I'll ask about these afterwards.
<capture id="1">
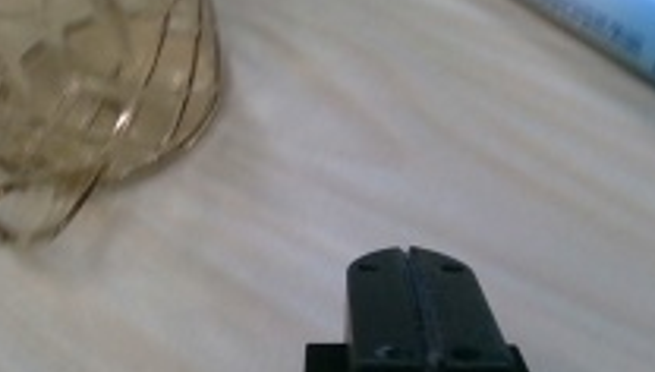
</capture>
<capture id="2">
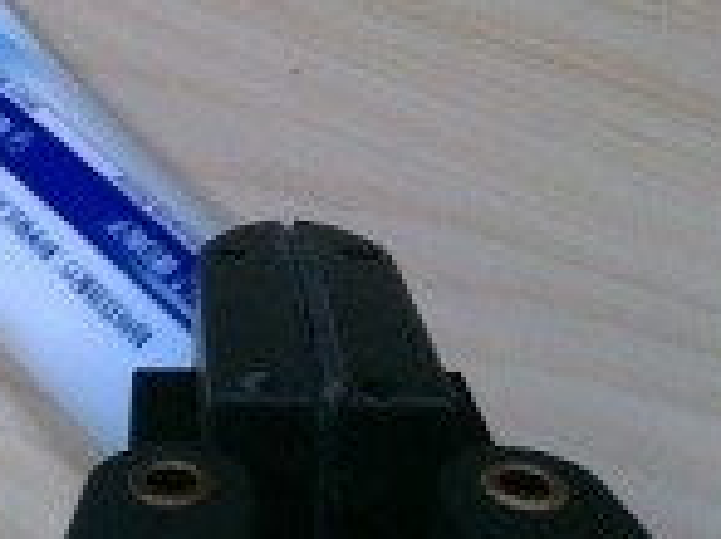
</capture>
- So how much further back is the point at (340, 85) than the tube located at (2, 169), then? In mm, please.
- Around 42 mm
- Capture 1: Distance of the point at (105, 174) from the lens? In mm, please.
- Around 178 mm
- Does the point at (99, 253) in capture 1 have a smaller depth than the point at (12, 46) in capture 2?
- Yes
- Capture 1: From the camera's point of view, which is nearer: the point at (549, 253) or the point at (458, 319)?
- The point at (458, 319)
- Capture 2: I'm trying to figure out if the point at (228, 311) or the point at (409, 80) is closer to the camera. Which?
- The point at (228, 311)
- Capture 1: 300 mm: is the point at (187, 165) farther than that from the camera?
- No
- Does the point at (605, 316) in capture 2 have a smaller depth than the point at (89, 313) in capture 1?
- No
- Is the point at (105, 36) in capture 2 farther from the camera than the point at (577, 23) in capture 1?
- Yes
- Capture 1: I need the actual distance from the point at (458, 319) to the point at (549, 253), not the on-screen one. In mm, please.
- Around 82 mm
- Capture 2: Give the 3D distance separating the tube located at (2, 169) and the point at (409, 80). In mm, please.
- Around 87 mm
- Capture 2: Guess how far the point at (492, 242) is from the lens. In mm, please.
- Around 207 mm
